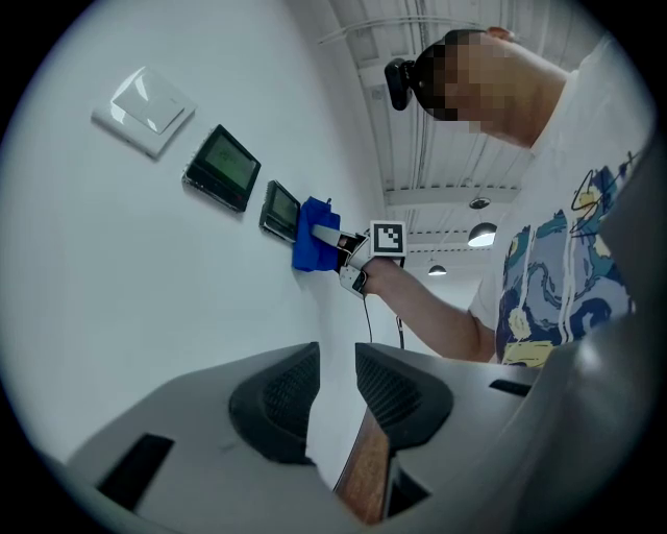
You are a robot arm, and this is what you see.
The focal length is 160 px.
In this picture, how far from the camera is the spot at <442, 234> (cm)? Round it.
It's 223 cm away.
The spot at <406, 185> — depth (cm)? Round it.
Looks like 153 cm.
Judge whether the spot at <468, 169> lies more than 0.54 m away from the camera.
Yes.
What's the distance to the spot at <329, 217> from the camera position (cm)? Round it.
Roughly 34 cm from the viewpoint.
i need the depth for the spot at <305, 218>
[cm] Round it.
Maybe 31 cm.
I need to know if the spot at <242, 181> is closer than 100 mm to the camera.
No.
